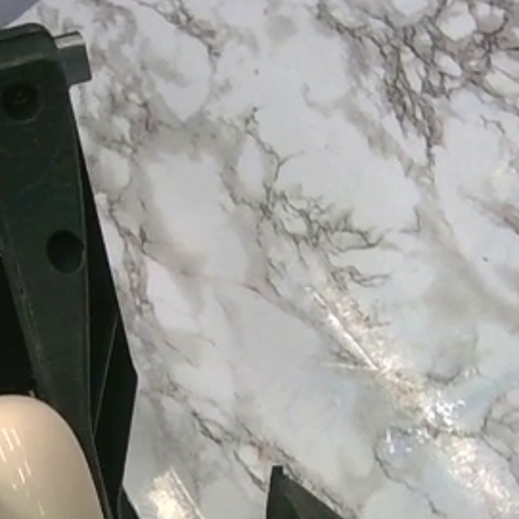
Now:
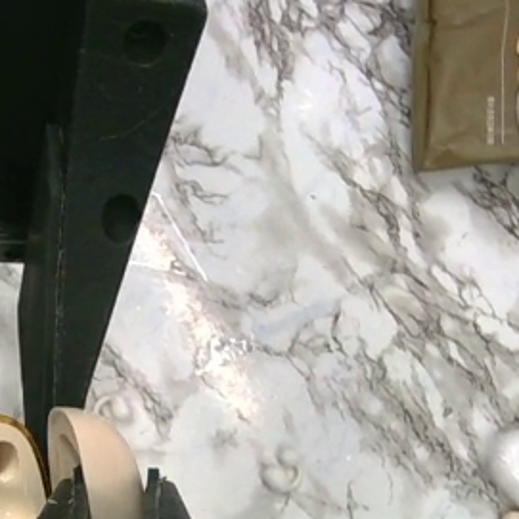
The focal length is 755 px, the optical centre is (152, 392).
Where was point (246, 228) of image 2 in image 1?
[413, 305]
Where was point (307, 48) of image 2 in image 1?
[454, 109]
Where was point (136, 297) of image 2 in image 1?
[303, 395]
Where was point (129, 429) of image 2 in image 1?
out of view
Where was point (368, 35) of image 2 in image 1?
out of view
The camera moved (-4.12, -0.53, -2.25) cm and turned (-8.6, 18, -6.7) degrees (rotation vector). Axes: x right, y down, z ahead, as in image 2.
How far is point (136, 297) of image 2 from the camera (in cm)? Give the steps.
In image 1: (303, 395)
Lens distortion: small
Corrected for the turn = (303, 395) rotated by (8.6, -18, 6.7) degrees = (69, 285)
Disparity in x = 69 - 136 = -67 px
Pixels from centre = 69 - 152 = -83 px
Depth = (focal length * move right - pixels from centre * move ahead) / disparity = (755 * (-4.12) - (-83) * (-2.25)) / (-67) = (-3110.6 - 186.75) / (-67) = -3297.35 / (-67) = 49.2 cm
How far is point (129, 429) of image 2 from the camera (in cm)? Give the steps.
In image 1: out of view, so can't triangulate
Estimated depth ~ 48.4 cm
